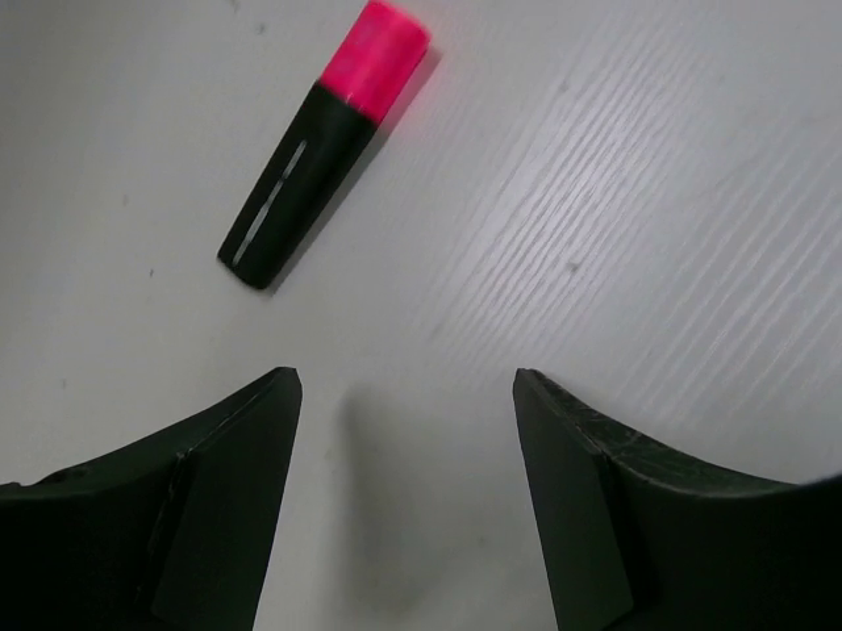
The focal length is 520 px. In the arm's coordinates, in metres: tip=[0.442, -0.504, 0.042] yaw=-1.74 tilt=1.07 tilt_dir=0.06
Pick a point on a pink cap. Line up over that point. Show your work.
Pink cap: pixel (384, 46)
Where the gripper would land: (428, 380)
Error right in the picture ≈ -0.006 m
Error up in the picture ≈ 0.106 m
Picture right, in the arm's axes = (cos(yaw), sin(yaw)) = (cos(-1.74), sin(-1.74)) = (-0.168, -0.986)
Picture up, in the arm's axes = (-sin(yaw), cos(yaw)) = (0.986, -0.168)
Move = error right * picture right + error up * picture up = -0.006 * (-0.168, -0.986) + 0.106 * (0.986, -0.168) = (0.106, -0.012) m
New position = tip + move = (0.442, -0.504) + (0.106, -0.012) = (0.548, -0.516) m
Length of the move = sqrt(0.106^2 + (-0.012)^2) = 0.107 m
Lined up before the move (within 0.02 m)? 0.107 >= 0.02, so no
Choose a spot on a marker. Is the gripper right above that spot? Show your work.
Marker: pixel (349, 101)
Where the gripper would land: (428, 380)
Error right in the picture ≈ -0.018 m
Error up in the picture ≈ 0.089 m
Picture right, in the arm's axes = (cos(yaw), sin(yaw)) = (cos(-1.74), sin(-1.74)) = (-0.168, -0.986)
Picture up, in the arm's axes = (-sin(yaw), cos(yaw)) = (0.986, -0.168)
Move = error right * picture right + error up * picture up = -0.018 * (-0.168, -0.986) + 0.089 * (0.986, -0.168) = (0.091, 0.003) m
New position = tip + move = (0.442, -0.504) + (0.091, 0.003) = (0.533, -0.501) m
Length of the move = sqrt(0.091^2 + 0.003^2) = 0.091 m
Lined up (within 0.02 m)? 0.091 >= 0.02, so no
